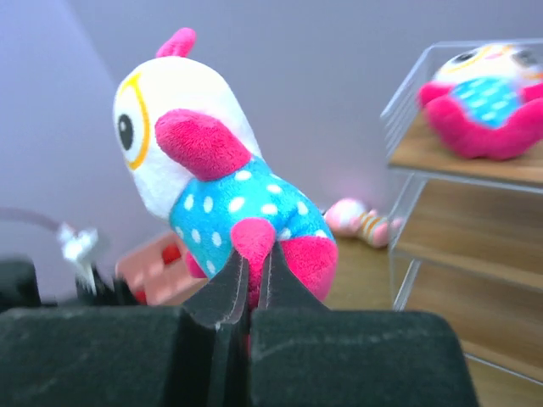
(1) What's the depth of point [433, 53] in this frame?
Solution: 47.6 centimeters
(2) What's the depth to point [397, 101]?
Solution: 41.6 centimeters
(3) In this picture, how far from the camera is point [468, 46]?
Solution: 44.9 centimeters
(4) Point [433, 53] is how far from point [397, 101]?
Solution: 13.0 centimeters
(5) Find the real distance, not the image one, between point [468, 46] and point [366, 142].
Solution: 33.1 centimeters
(6) what depth is point [246, 110] at
Solution: 83.2 centimeters
(7) Along the viewing direction, how far away is point [290, 241]?
Solution: 14.4 centimeters
(8) Please determine how far apart point [290, 241] and point [275, 124] are.
Solution: 71.6 centimeters
